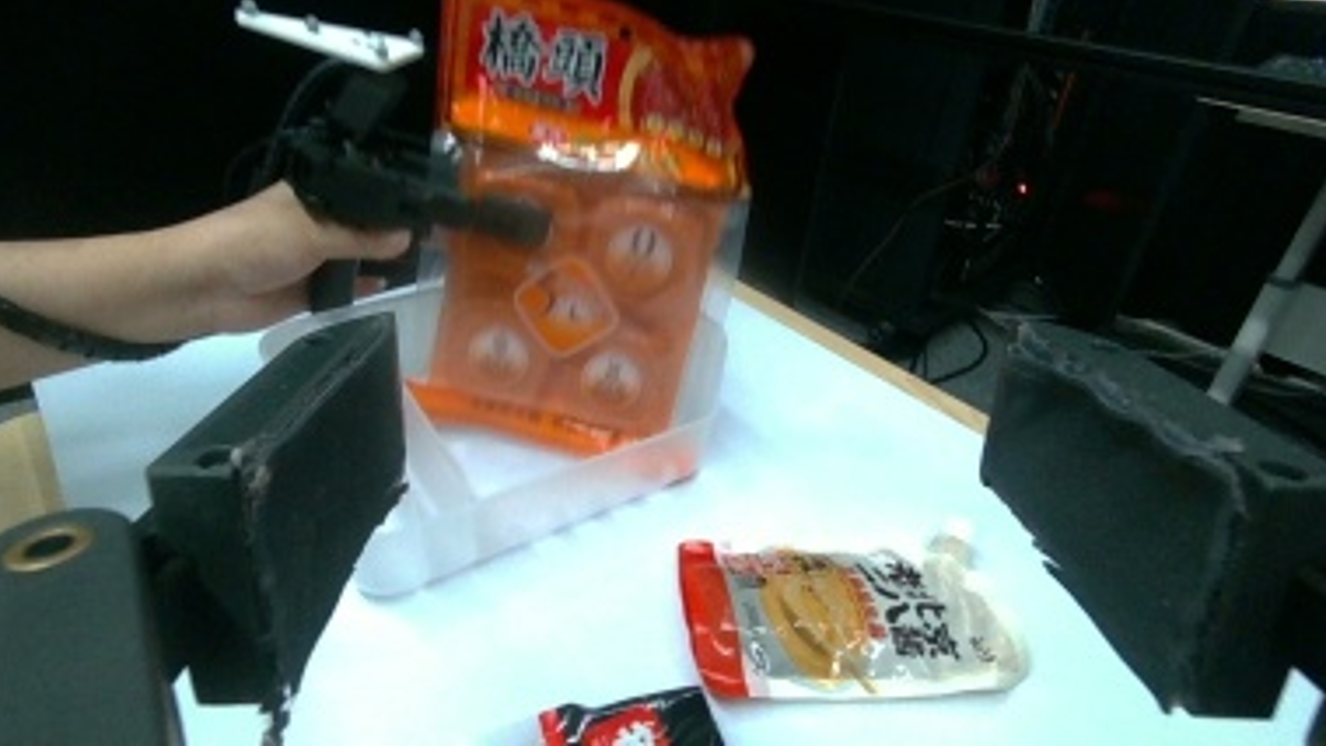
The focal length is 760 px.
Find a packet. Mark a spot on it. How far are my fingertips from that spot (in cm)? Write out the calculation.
Where the fingertips would meet: pixel (677, 369), depth: about 11.2 cm
Packet: pixel (823, 625), depth: about 35.4 cm
Ahead = object depth - fingertip depth = 35.4 - 11.2 = 24.2 cm
Right of the fingertips: about 8.7 cm
Down from the fingertips: about 13.4 cm
Straight-line distance = sqrt(ahead^2 + right^2 + down^2) = sqrt(24.2^2 + 8.7^2 + 13.4^2) = 29.0 cm
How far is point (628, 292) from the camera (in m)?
0.428
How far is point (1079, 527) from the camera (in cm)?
8.1
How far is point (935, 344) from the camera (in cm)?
182.3
